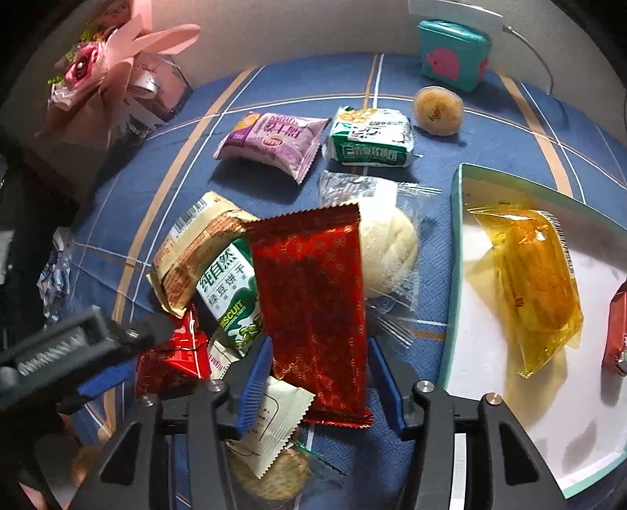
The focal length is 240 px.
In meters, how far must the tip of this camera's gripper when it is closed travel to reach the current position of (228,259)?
0.079

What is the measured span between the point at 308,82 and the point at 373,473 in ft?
1.303

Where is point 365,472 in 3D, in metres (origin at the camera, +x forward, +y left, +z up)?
(0.112, -0.031, -0.124)

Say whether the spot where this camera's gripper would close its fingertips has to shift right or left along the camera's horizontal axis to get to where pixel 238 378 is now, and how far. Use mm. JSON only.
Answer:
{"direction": "left", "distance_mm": 30}

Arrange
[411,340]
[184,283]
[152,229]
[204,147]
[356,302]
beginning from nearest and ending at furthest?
1. [356,302]
2. [411,340]
3. [184,283]
4. [152,229]
5. [204,147]

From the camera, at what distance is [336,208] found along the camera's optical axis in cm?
9.7

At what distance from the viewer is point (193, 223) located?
0.516 ft

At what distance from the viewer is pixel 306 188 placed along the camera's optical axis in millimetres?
183

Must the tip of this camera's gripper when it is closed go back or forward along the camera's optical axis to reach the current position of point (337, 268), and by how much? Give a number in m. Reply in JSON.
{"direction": "back", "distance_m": 0.028}

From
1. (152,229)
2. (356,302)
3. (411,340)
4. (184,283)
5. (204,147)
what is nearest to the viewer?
(356,302)

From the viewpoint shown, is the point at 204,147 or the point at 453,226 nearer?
the point at 453,226

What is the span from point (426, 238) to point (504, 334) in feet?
0.276

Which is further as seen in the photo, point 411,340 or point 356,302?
point 411,340

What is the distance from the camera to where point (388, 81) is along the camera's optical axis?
210 millimetres

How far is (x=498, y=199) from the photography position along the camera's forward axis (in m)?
0.129

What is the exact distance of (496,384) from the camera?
108mm

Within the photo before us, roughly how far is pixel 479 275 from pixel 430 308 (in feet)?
0.136

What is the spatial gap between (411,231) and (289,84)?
27.6 cm

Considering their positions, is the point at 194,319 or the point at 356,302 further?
the point at 194,319

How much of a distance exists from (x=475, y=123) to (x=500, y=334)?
0.198 m

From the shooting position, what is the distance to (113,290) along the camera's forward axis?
214mm

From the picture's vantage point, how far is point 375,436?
119mm

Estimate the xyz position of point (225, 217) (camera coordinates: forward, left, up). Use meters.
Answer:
(0.157, 0.063, 0.041)

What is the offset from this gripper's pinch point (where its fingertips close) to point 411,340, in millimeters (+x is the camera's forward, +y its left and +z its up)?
(2, -55, -2)

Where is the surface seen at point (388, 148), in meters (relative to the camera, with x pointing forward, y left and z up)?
(0.151, -0.052, 0.091)

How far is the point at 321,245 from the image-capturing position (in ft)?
0.333
